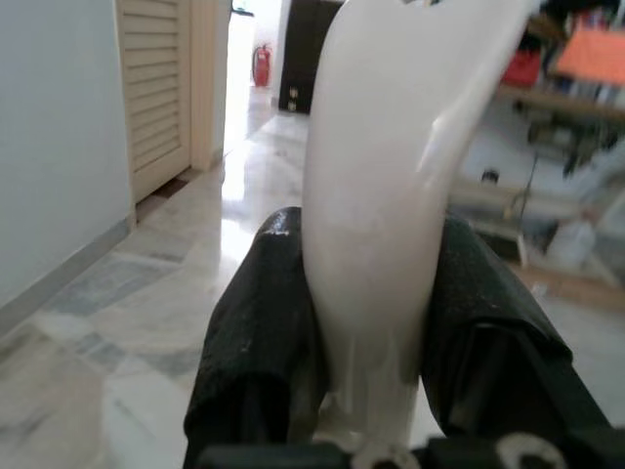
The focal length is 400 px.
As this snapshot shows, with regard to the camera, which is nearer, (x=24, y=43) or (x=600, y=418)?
(x=600, y=418)

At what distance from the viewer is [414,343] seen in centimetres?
6.6

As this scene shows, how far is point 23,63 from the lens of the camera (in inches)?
34.19

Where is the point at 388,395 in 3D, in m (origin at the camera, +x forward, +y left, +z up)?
(0.070, -0.013, -0.030)

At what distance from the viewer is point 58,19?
0.921 m

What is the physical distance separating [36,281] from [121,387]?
0.387m

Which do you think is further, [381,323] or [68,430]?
[68,430]

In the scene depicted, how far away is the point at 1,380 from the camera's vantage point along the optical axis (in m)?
0.891

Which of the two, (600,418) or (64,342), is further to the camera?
(64,342)

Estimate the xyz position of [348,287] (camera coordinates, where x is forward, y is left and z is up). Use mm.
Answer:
(60, -5, -9)

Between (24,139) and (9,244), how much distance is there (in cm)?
25.0

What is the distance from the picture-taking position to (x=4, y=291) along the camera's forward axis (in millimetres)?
943

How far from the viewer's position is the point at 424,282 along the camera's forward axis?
0.199 feet

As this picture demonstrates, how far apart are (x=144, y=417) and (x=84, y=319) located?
363 mm

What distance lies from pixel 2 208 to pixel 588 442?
3.661ft

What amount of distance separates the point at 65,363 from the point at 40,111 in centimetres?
60.2

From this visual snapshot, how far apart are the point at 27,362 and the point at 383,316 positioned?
114.9 cm

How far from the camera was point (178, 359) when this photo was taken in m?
1.006

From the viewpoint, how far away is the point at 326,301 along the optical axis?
6.2cm

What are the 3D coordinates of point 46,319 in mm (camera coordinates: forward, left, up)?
(1051, 713, -243)

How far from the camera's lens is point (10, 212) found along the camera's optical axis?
0.913 meters
